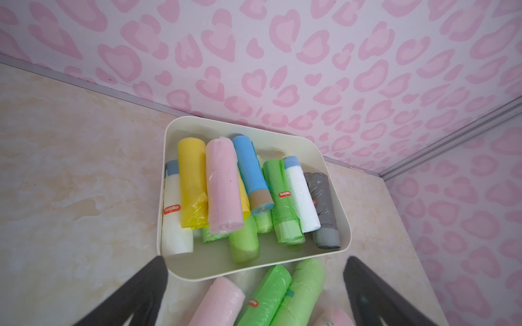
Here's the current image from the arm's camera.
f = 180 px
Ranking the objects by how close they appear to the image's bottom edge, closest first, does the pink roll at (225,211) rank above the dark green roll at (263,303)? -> No.
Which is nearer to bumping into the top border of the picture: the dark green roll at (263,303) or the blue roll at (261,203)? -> The blue roll.
